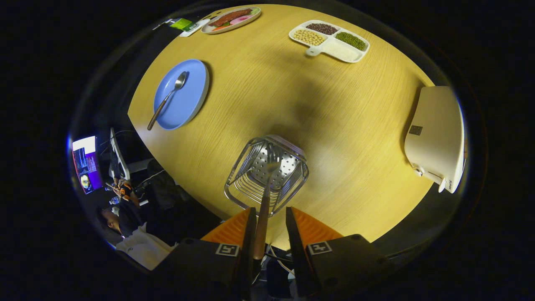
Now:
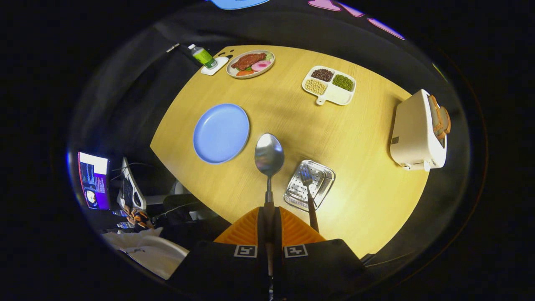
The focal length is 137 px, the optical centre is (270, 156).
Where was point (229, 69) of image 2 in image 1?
[205, 27]
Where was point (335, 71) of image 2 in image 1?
[341, 29]
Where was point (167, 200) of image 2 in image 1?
[150, 165]
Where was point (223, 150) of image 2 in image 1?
[181, 113]
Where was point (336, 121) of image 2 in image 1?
[332, 80]
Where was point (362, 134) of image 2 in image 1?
[368, 106]
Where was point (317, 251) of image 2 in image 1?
on the gripper
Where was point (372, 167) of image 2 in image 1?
[372, 155]
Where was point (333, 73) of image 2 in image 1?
[338, 30]
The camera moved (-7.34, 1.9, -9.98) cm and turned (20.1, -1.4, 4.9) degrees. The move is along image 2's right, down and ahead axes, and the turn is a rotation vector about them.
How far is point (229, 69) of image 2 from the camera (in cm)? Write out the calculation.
Same point in image 1: (205, 27)
Lens distortion: too large to triangulate
Estimated depth ≈ 44.3 cm
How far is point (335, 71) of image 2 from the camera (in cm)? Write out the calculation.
Same point in image 1: (341, 29)
Lens distortion: too large to triangulate
Estimated depth ≈ 35.1 cm
